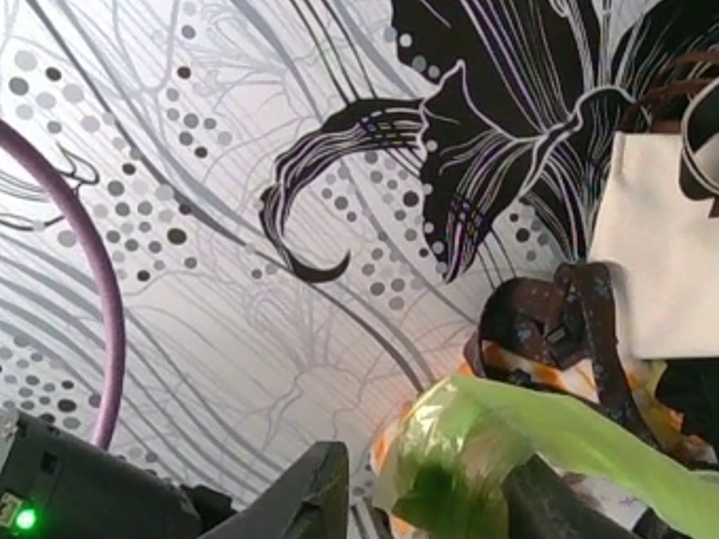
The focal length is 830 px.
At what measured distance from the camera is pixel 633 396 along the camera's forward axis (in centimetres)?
70.8

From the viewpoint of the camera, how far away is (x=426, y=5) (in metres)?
0.674

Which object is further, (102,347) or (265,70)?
(102,347)

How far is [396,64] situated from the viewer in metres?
0.691

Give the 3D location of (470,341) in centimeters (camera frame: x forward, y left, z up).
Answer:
(82.6, -11.3, -7.3)

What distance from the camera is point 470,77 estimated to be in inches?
28.22

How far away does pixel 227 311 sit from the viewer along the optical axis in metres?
0.761

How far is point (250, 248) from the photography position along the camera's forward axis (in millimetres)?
736

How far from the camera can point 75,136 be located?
0.644 m

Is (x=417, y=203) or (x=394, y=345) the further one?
(x=394, y=345)

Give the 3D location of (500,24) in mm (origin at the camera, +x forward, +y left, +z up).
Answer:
(700, -118, 203)

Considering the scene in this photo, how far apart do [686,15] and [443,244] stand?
301 mm

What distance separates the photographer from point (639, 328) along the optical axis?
71.8 cm

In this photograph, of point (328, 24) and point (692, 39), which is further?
point (692, 39)

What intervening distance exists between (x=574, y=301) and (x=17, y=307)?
1.582 feet

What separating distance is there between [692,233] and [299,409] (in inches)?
16.39

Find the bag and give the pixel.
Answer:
[464, 457]

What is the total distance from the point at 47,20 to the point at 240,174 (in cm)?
17.9
